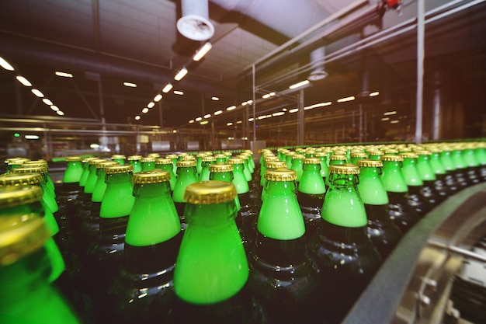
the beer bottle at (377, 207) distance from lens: 27.6cm
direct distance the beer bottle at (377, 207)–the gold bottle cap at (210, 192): 22.4cm
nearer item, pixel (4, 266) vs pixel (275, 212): pixel (4, 266)
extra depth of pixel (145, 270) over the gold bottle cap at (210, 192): 3.4cm
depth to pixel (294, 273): 18.8cm
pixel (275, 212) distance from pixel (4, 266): 17.2cm
